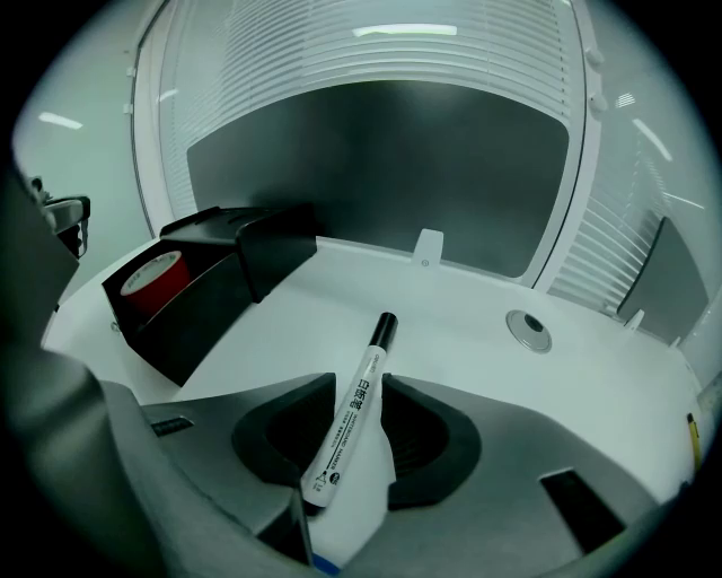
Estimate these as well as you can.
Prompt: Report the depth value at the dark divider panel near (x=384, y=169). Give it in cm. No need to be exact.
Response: 20

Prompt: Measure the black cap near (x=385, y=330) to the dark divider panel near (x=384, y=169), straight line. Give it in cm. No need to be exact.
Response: 20

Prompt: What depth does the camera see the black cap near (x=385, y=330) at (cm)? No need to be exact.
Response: 14

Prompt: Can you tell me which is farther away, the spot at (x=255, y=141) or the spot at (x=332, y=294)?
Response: spot at (x=255, y=141)

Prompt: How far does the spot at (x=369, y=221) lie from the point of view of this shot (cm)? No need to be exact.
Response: 25

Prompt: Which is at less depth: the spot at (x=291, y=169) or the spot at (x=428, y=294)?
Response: spot at (x=428, y=294)

